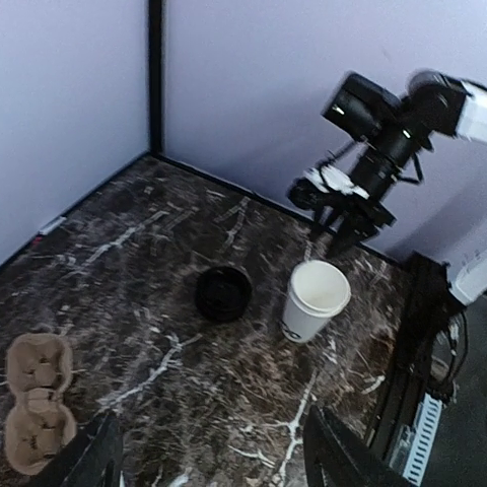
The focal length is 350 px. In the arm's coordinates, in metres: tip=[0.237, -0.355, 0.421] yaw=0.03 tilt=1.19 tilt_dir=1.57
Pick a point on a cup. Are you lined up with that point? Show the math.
Cup: at (319, 293)
Where the gripper would land, going straight down: below the image
Offset right in the image ≈ 0.176 m
Offset up in the image ≈ 0.258 m
Image right, in the arm's axes = (cos(yaw), sin(yaw)) = (cos(0.03), sin(0.03)) = (1.000, 0.030)
Image up, in the arm's axes = (-sin(yaw), cos(yaw)) = (-0.030, 1.000)
Move = offset right · image right + offset up · image up = 0.176 · (1.000, 0.030) + 0.258 · (-0.030, 1.000) = (0.168, 0.263) m
Target = tip + move = (0.237, -0.355) + (0.168, 0.263) = (0.405, -0.092) m
Length of the move = √(0.168² + 0.263²) = 0.312 m
Lined up (within 0.02 m)? 0.312 ≥ 0.02, so no
